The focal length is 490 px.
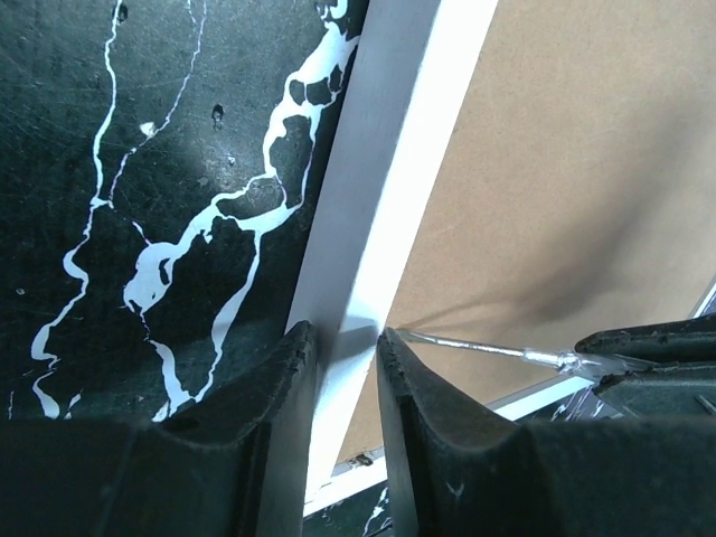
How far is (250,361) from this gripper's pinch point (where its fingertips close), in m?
0.036

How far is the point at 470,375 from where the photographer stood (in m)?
0.229

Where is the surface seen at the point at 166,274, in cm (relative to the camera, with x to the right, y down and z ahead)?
(-5.0, 0.2, 12.6)

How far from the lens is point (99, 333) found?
12.3cm

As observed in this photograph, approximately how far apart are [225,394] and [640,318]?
1.106ft

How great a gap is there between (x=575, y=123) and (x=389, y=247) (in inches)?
3.60

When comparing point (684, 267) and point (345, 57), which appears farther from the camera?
point (684, 267)

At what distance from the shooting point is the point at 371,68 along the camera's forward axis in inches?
4.89

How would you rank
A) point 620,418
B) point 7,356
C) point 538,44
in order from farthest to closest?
point 538,44
point 7,356
point 620,418

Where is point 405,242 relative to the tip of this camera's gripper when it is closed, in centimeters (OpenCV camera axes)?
(1.7, -2.7, -1.2)

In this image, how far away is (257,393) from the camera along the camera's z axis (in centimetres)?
8.9

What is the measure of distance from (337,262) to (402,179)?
0.102 feet

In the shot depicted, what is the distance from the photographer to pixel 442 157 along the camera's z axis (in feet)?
0.465

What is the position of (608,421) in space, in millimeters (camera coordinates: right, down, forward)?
(17, 11, 33)

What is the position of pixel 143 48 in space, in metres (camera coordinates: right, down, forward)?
(-0.044, -0.045, 0.098)

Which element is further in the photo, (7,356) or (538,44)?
(538,44)

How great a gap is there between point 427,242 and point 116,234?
91mm

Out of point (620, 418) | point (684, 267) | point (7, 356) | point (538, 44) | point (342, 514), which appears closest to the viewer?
point (620, 418)

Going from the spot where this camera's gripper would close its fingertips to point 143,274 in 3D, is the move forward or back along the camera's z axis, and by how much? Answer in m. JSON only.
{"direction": "back", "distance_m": 0.027}

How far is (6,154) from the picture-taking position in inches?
3.65

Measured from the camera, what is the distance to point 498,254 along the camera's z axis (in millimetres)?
188

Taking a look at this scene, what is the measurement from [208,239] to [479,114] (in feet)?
0.279

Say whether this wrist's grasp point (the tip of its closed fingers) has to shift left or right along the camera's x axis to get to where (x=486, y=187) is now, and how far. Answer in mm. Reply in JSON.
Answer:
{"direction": "right", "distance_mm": 47}

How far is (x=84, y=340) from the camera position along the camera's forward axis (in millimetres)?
121

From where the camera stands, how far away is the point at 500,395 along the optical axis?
0.867ft

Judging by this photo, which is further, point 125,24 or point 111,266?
point 111,266

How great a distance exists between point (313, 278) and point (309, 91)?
0.179 feet
